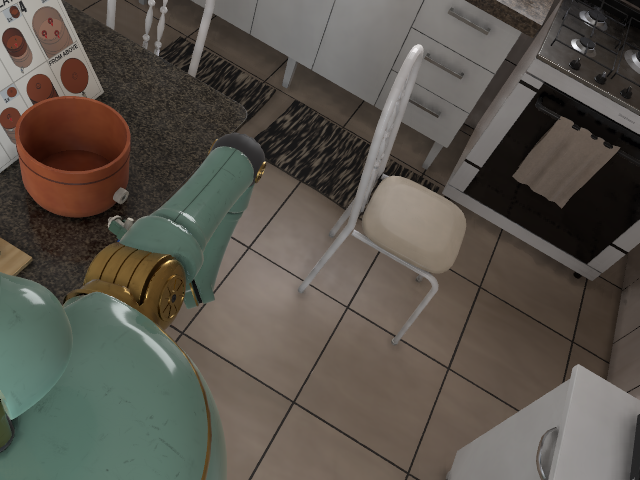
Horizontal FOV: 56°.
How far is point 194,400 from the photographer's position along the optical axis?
1.977 feet

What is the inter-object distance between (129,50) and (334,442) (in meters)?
1.344

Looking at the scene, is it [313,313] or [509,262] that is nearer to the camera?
[313,313]

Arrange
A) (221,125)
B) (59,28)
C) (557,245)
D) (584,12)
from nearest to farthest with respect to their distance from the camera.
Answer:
(59,28), (221,125), (584,12), (557,245)

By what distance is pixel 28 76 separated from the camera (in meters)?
1.313

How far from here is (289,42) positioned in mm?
2671

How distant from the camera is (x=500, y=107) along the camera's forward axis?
2.295 m

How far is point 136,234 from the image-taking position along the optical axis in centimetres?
75.2

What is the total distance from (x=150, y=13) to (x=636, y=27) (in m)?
1.887

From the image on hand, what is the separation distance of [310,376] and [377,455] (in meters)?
0.339

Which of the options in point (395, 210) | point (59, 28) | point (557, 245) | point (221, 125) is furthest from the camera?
point (557, 245)

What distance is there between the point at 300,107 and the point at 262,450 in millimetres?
1603

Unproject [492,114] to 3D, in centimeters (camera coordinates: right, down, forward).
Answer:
(71.2, -51.8, 246.7)

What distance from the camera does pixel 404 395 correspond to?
2119mm

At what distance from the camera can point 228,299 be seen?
84.29 inches

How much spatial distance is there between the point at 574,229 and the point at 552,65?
0.737 metres

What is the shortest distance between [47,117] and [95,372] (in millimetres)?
871

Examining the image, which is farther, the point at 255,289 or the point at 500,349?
the point at 500,349

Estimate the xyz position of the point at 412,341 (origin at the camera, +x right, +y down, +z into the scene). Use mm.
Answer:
(350, 384, 2259)

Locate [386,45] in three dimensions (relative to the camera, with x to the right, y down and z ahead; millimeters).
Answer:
(275, -803, 2468)

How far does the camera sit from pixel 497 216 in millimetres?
2614

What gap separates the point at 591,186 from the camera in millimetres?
2313

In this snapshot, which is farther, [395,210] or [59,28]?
[395,210]
